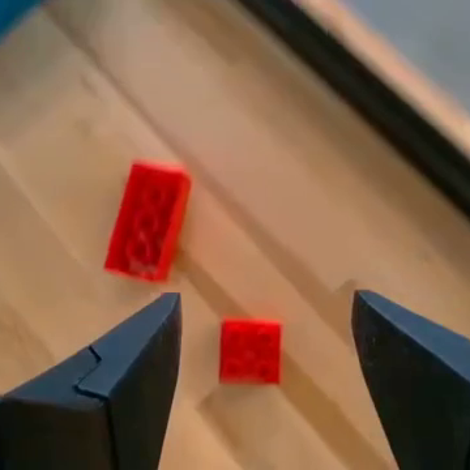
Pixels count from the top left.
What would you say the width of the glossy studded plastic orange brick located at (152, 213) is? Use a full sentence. The span of the glossy studded plastic orange brick located at (152, 213) from edge to edge is 36 mm.
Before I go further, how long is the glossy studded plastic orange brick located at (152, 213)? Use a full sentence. Judging from the image, the glossy studded plastic orange brick located at (152, 213) is about 64 mm long.
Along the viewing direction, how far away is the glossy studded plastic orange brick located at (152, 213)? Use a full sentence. From the lens, the glossy studded plastic orange brick located at (152, 213) is about 237 mm away.
